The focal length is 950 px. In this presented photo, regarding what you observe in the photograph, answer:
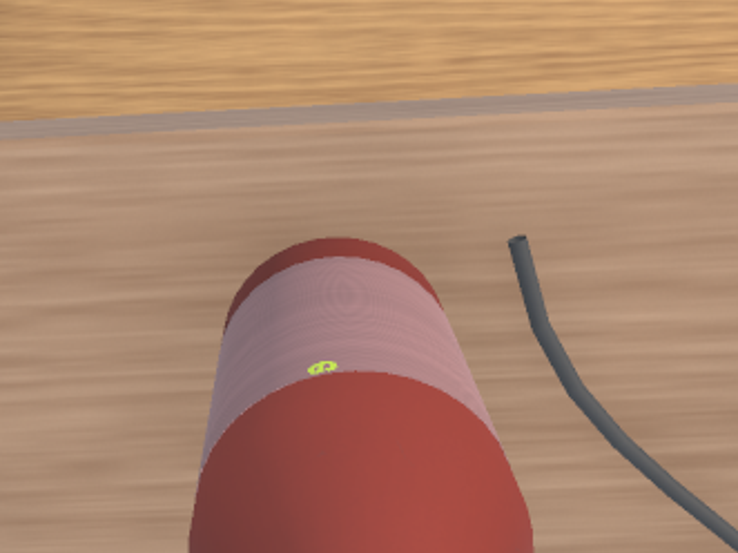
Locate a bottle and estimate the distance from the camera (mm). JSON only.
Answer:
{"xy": [360, 542], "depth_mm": 122}

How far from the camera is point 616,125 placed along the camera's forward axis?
0.215 metres

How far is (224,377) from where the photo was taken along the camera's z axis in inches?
6.88

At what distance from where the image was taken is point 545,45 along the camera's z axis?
1.061 meters

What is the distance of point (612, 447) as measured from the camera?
241 millimetres

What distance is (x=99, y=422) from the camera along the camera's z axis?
0.228 m

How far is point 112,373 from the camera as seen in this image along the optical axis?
224mm

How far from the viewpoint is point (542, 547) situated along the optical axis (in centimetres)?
24.9

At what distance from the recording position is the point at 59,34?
1012 mm
